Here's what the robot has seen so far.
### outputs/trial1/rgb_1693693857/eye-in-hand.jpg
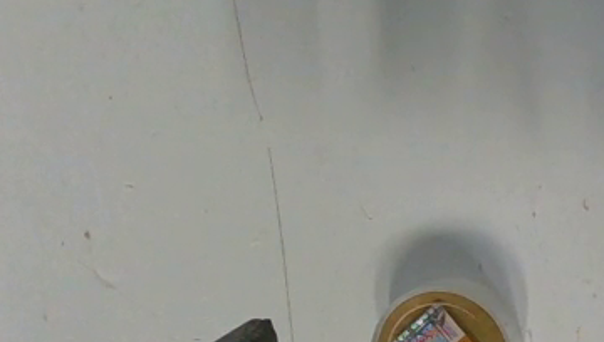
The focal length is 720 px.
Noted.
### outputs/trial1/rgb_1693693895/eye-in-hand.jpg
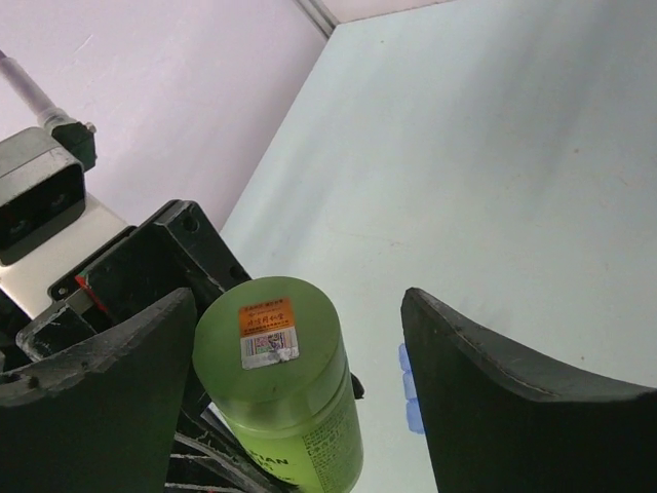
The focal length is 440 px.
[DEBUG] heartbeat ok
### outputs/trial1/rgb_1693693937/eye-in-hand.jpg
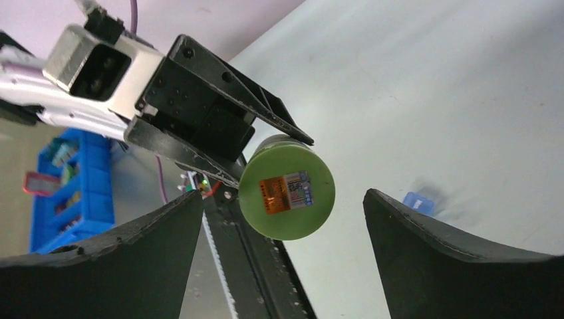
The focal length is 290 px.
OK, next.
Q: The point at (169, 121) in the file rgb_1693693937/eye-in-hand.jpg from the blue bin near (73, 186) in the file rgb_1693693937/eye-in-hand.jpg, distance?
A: roughly 715 millimeters
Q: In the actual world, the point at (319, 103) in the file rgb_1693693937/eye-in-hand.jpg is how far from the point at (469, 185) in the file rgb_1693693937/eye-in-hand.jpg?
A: roughly 303 millimeters
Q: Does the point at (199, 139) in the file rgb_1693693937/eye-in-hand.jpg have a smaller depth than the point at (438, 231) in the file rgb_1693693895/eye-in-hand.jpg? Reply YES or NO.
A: YES
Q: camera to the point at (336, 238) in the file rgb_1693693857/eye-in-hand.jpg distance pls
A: roughly 213 millimeters
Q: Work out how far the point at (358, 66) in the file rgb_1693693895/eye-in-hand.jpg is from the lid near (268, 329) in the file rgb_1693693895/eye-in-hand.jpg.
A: roughly 703 millimeters
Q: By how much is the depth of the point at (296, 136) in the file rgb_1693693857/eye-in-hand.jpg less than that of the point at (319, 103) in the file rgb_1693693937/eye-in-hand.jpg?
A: 365 millimeters
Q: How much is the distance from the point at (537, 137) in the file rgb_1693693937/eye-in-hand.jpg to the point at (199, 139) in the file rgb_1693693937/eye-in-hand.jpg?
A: roughly 461 millimeters
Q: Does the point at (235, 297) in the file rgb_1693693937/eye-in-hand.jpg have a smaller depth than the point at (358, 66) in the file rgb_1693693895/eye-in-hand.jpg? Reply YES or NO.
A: YES
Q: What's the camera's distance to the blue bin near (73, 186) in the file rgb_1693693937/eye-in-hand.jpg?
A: roughly 771 millimeters
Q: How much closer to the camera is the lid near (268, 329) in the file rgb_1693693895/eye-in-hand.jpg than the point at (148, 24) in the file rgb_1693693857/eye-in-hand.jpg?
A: 104 millimeters
